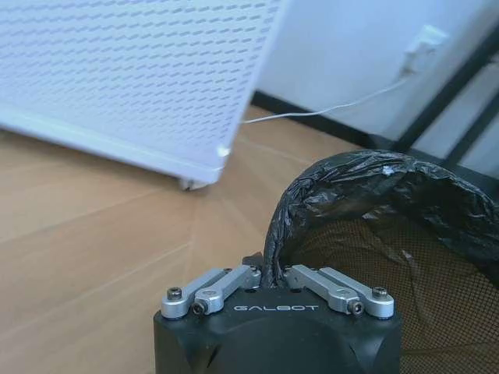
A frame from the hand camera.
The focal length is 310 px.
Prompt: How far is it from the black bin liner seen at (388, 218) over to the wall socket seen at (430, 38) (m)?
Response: I get 0.910 metres.

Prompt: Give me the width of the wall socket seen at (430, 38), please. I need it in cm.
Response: Approximately 7.5 centimetres.

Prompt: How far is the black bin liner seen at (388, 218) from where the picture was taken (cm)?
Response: Maybe 25.8 centimetres.

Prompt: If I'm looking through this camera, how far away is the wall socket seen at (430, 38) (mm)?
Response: The camera is 906 millimetres from the wall socket seen at (430, 38).

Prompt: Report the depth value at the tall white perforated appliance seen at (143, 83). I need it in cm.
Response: Roughly 48.6 centimetres.

